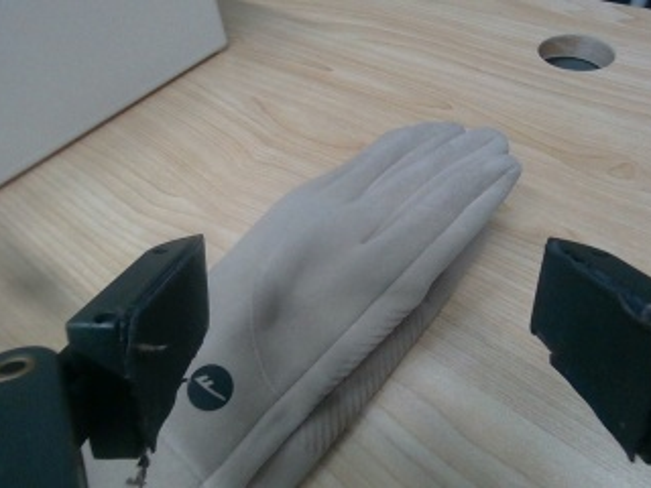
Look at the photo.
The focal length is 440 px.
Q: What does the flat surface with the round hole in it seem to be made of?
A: Light wood or wood-look laminate
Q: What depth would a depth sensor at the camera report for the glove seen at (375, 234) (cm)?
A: 17.5
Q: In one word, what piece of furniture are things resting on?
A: Table
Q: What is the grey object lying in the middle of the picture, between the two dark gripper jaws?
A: It is a grey fabric glove.
